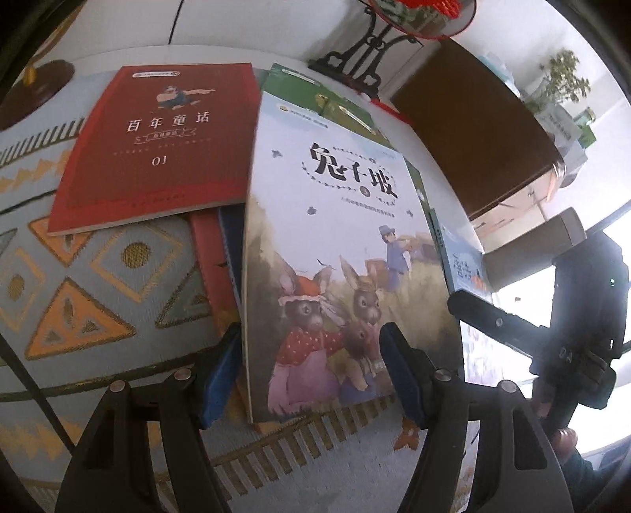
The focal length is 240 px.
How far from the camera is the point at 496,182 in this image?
34.6 cm

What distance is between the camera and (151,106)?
0.462 feet

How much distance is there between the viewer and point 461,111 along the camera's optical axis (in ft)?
1.178

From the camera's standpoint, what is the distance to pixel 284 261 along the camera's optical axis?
117 mm

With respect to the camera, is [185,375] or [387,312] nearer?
[185,375]

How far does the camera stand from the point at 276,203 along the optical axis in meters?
0.126

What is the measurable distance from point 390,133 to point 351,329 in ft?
1.151

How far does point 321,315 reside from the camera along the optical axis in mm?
117

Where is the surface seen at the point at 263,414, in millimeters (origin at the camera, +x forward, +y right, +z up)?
(87, -21, -64)

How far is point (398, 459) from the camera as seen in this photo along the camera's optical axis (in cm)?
13.7

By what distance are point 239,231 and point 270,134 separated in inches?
2.66

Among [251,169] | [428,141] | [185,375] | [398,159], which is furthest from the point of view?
[428,141]

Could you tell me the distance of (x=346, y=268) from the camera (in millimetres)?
137

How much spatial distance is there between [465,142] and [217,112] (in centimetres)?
46.1

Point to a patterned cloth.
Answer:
[99,276]

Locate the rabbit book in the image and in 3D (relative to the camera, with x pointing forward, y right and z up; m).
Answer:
(339, 245), at (0.140, 0.016, 0.011)

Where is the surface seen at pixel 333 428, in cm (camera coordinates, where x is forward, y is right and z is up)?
(12.9, 1.3, -10.6)

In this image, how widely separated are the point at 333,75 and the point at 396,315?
1.389 ft

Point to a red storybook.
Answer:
(158, 146)

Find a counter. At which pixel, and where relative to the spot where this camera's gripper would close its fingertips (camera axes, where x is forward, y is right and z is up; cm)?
[394,122], offset (25.4, 15.6, 30.1)

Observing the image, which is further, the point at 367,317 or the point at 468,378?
the point at 468,378
